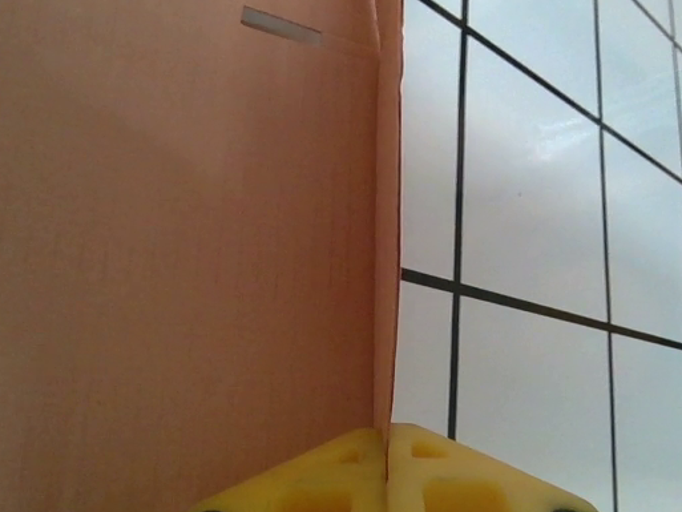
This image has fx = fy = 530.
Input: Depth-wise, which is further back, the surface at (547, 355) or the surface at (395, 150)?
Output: the surface at (547, 355)
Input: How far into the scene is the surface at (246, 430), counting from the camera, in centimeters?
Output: 12.0cm
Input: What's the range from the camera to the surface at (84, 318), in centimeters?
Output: 10.4cm
